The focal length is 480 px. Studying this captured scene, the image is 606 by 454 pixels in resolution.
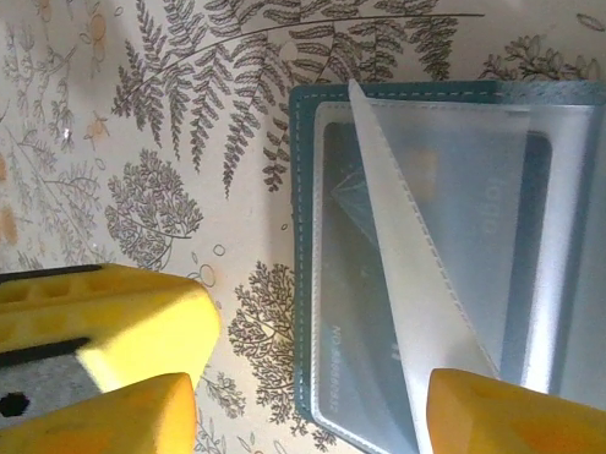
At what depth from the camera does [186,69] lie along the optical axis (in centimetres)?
17.0

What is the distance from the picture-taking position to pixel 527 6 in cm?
9.5

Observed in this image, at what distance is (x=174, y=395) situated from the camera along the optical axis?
0.267 ft

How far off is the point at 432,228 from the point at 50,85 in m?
0.228

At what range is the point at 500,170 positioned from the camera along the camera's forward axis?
0.305 ft

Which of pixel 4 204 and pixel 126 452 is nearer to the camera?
pixel 126 452

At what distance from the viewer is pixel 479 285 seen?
3.95 inches

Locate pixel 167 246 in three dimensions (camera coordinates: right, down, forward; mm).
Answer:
(-56, 8, 198)

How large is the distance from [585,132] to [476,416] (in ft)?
0.172

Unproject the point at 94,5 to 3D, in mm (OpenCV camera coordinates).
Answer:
(-91, -97, 206)

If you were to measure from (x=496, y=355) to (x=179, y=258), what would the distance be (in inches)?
5.13

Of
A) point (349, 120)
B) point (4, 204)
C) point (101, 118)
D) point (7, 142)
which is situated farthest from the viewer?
point (4, 204)

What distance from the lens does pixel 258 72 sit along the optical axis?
0.482 ft

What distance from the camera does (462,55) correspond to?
0.105 meters

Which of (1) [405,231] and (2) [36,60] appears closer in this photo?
(1) [405,231]

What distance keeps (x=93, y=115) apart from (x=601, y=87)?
0.208 meters

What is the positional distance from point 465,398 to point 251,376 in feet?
0.366

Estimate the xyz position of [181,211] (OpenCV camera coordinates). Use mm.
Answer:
(-47, -6, 187)

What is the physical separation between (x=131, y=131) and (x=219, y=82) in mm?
62

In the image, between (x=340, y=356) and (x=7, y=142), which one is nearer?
(x=340, y=356)

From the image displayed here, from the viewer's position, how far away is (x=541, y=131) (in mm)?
87

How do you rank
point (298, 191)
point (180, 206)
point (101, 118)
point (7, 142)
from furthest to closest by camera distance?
1. point (7, 142)
2. point (101, 118)
3. point (180, 206)
4. point (298, 191)

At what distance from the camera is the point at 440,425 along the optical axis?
0.088 metres
